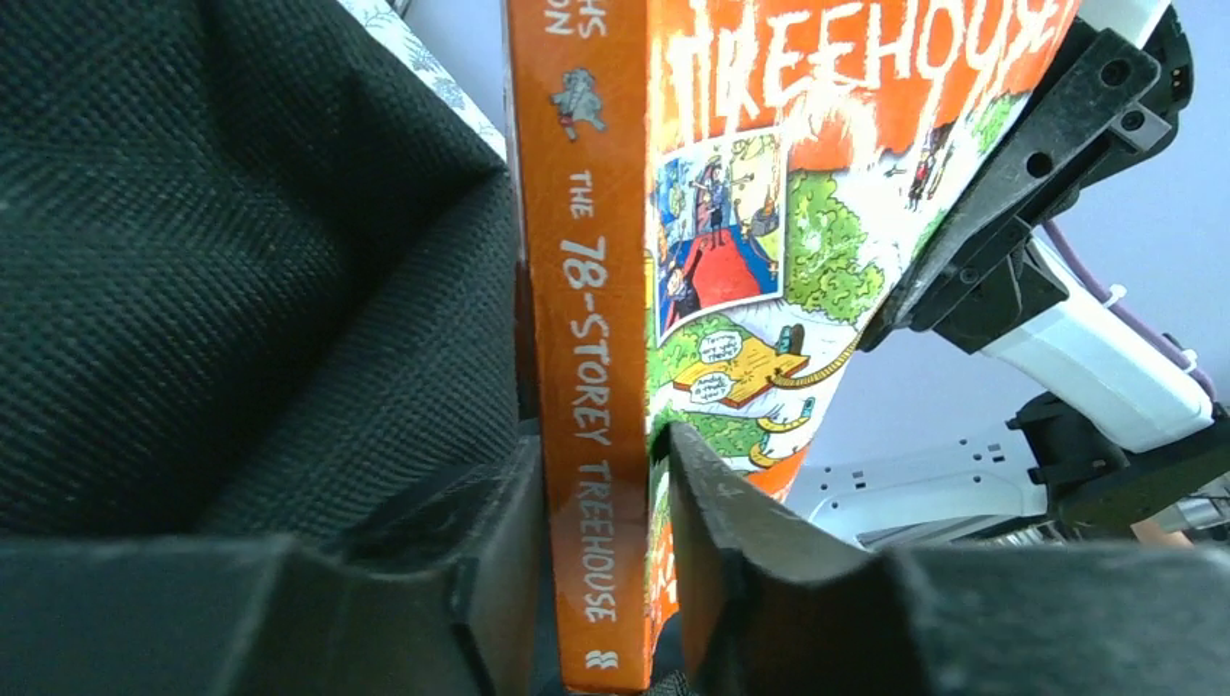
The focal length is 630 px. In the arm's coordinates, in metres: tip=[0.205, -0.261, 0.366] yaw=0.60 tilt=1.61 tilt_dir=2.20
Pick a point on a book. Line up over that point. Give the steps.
Book: pixel (757, 138)
Where the gripper would land: (608, 433)
Error right in the image: about -0.019 m (as if seen from straight overhead; perspective puts the point's pixel right of the landing spot)
Error up in the image: about 0.018 m
Image right, in the arm's axes = (cos(yaw), sin(yaw)) = (cos(0.60), sin(0.60)) = (0.825, 0.565)
Image up, in the arm's axes = (-sin(yaw), cos(yaw)) = (-0.565, 0.825)
Move = error right * image right + error up * image up = -0.019 * (0.825, 0.565) + 0.018 * (-0.565, 0.825) = (-0.026, 0.004) m
Target = tip + move = (0.205, -0.261) + (-0.026, 0.004) = (0.179, -0.257) m
Length of the move = sqrt((-0.026)^2 + 0.004^2) = 0.026 m
Lined up already (within 0.02 m)? 0.026 >= 0.02, so no
